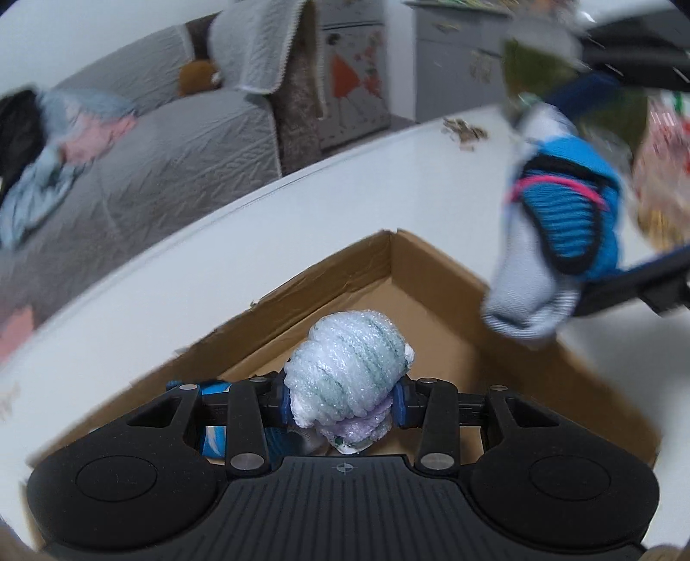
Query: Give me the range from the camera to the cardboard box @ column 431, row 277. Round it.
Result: 0.18 m from the camera.
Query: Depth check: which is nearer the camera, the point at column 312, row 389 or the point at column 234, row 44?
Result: The point at column 312, row 389, it seems.
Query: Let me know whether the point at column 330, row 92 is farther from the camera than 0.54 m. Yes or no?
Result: yes
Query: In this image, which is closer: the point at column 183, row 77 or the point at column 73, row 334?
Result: The point at column 73, row 334 is closest.
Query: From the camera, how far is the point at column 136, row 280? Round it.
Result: I'd say 0.26 m.
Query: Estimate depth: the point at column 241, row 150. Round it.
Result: I'd estimate 0.85 m.
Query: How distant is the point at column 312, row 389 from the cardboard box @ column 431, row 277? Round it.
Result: Around 0.11 m.
